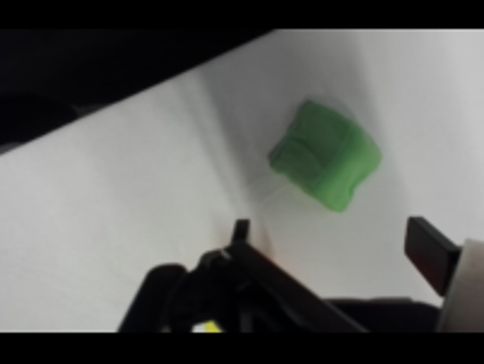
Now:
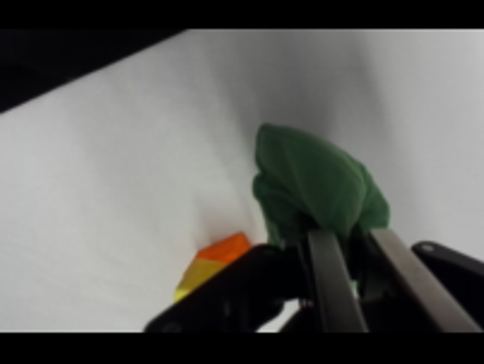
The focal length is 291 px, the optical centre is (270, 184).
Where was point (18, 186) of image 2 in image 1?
[35, 218]
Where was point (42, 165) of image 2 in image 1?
[59, 196]
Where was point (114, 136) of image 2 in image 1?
[131, 164]
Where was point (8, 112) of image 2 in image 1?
[24, 145]
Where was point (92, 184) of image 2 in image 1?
[111, 212]
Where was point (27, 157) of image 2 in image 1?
[44, 190]
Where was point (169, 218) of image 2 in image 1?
[188, 241]
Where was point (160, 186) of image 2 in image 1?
[178, 211]
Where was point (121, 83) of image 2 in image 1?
[137, 113]
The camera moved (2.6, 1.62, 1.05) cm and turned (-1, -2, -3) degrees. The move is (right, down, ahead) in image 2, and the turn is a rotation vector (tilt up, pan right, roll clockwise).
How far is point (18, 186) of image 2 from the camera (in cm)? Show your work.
In image 1: (35, 218)
Lens distortion: small
With the camera's turn undone = (35, 218) rotated by (1, 2, 3) degrees = (50, 200)
Shift in x = 50 - 18 = 32 px
Pixels from centre = 50 - 270 = -220 px
Depth = (focal length * move right - pixels from centre * move ahead) / shift = (291 * 2.6 - (-220) * 1.05) / 32 = (756.6 - (-231)) / 32 = 987.6 / 32 = 30.9 cm
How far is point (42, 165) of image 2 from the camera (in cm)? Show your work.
In image 1: (59, 196)
Lens distortion: small
With the camera's turn undone = (59, 196) rotated by (1, 2, 3) degrees = (74, 180)
Shift in x = 74 - 42 = 32 px
Pixels from centre = 74 - 270 = -196 px
Depth = (focal length * move right - pixels from centre * move ahead) / shift = (291 * 2.6 - (-196) * 1.05) / 32 = (756.6 - (-205.8)) / 32 = 962.4 / 32 = 30.1 cm
